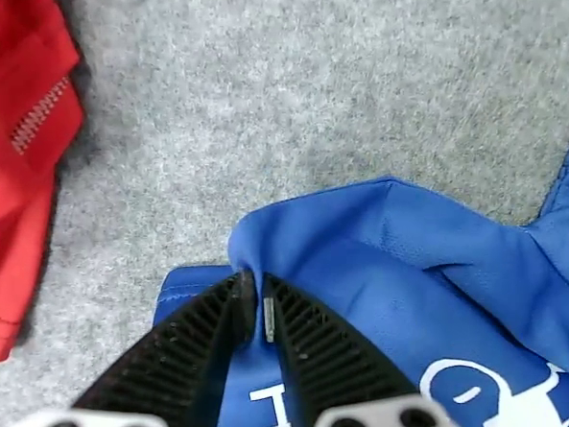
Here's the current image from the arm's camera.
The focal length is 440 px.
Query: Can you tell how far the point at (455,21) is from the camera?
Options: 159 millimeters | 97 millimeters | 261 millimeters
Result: 159 millimeters
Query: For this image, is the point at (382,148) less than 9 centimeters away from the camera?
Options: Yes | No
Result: No
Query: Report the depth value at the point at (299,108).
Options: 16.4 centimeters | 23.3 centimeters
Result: 16.4 centimeters
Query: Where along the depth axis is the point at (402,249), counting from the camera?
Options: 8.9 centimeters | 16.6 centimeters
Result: 16.6 centimeters
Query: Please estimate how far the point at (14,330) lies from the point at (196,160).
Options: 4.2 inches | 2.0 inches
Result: 4.2 inches
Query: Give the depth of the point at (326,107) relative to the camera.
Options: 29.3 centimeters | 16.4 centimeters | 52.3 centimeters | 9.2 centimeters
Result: 16.4 centimeters
